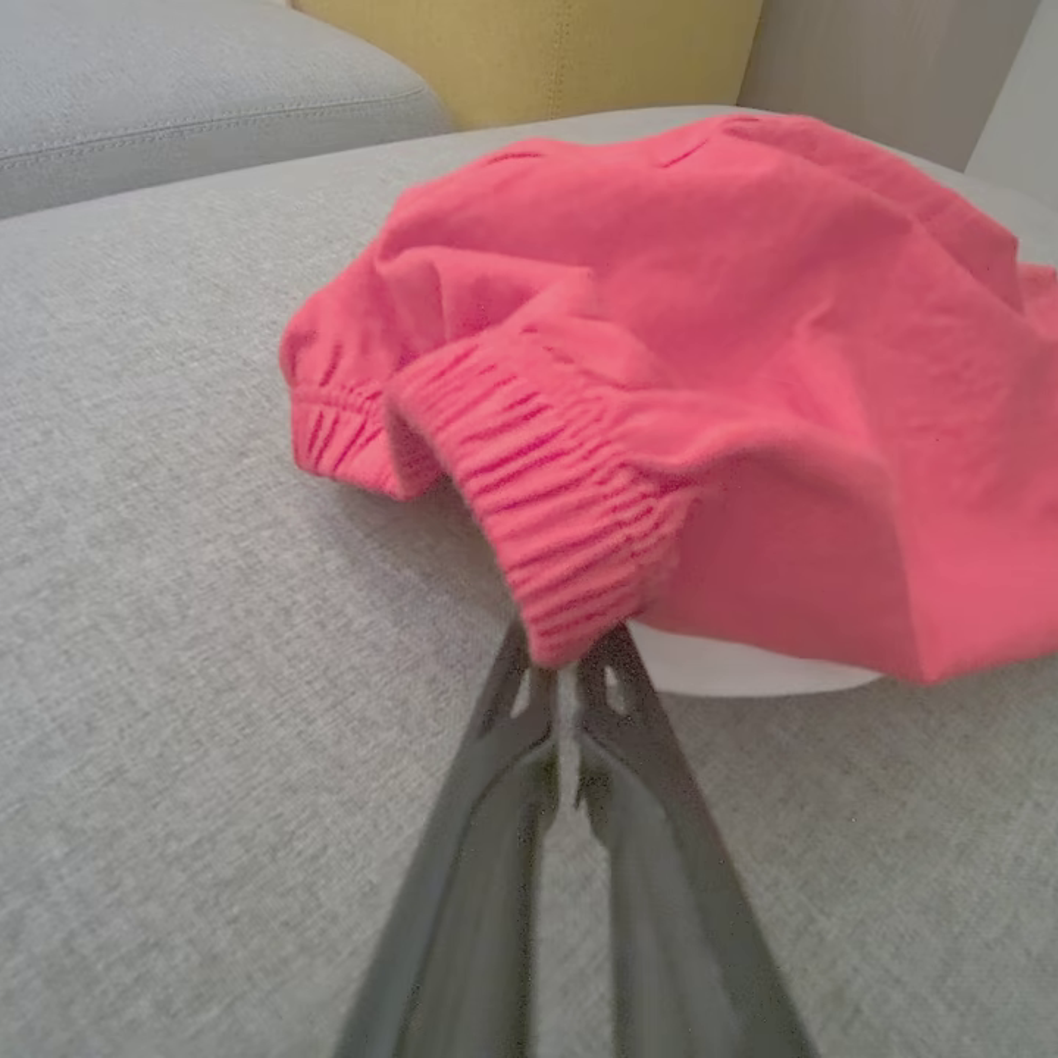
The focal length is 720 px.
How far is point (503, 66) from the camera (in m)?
0.619
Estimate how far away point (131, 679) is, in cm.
13.0
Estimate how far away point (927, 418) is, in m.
0.171
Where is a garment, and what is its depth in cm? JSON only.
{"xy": [798, 366], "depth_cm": 15.8}
